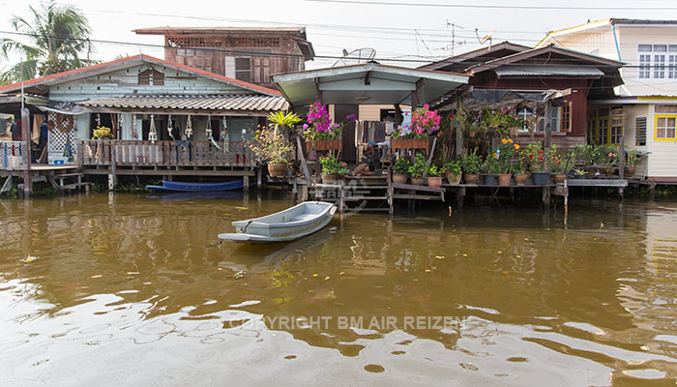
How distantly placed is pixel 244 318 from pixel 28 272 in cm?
390

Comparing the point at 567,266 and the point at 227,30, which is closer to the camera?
the point at 567,266

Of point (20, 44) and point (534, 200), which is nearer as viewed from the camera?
point (534, 200)

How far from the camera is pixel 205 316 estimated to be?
5.07 metres

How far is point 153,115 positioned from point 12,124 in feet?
28.0

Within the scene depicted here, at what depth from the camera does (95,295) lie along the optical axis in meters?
5.73

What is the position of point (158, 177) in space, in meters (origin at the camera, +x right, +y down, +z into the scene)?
(-7.79, -0.69, 19.70)

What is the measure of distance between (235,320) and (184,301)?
0.95m

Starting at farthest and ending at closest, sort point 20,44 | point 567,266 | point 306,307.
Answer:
point 20,44 > point 567,266 > point 306,307

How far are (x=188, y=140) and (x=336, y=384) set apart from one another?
16.1m

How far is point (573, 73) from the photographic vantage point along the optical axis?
54.3 ft

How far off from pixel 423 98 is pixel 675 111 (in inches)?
444

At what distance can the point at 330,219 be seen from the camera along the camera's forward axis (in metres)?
10.2

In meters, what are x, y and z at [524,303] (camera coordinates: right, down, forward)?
(2.26, 1.33, 5.53)

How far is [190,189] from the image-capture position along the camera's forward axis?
17.6 meters

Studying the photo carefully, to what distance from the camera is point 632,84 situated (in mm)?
20594

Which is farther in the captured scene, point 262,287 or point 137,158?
point 137,158

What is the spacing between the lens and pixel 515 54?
53.9ft

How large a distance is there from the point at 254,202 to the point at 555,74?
11.7 meters

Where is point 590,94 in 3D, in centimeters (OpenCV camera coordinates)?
(1008, -397, 1825)

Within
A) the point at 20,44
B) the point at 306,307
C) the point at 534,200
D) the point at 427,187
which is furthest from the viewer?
the point at 20,44

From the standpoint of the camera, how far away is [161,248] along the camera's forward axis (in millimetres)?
8289

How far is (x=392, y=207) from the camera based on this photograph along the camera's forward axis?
38.8 feet
